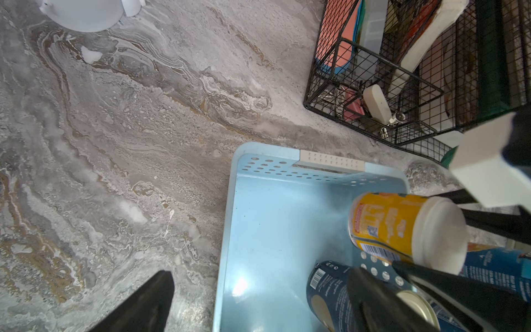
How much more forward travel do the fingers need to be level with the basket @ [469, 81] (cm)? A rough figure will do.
23cm.
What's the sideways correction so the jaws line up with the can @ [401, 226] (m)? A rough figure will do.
Right 0.12m.
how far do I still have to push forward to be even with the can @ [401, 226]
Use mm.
54mm.
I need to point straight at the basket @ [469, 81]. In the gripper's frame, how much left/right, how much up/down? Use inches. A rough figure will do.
Right 12in, then up 3in.
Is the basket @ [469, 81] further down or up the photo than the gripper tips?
Up.
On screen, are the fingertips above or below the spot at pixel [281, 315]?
Above.
